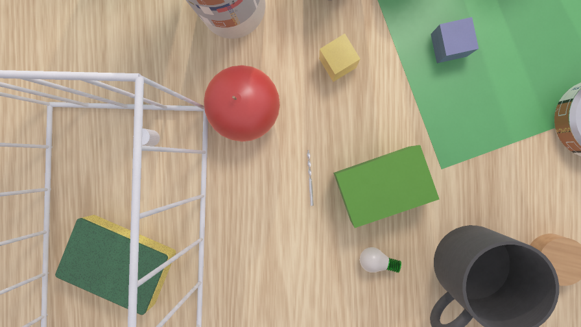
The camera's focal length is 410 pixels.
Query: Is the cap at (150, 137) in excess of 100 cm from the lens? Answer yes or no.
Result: No
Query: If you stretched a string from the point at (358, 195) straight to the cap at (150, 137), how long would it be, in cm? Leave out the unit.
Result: 23.3
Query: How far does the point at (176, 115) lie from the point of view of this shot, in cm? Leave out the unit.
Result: 47.7
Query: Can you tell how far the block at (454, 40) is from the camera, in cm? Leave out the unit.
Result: 42.5
